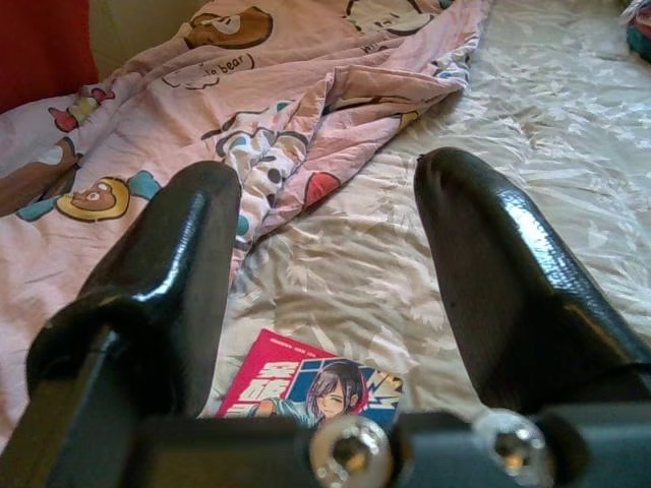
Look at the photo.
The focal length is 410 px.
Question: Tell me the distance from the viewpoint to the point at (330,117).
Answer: roughly 59.6 cm

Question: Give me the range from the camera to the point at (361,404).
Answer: roughly 36.0 cm

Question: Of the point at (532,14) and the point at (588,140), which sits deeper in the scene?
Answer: the point at (532,14)

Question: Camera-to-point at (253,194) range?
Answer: roughly 47.7 cm

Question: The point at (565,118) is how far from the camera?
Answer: roughly 69.5 cm

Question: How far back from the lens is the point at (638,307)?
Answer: roughly 45.1 cm

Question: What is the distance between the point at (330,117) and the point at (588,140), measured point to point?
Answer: roughly 42.7 cm

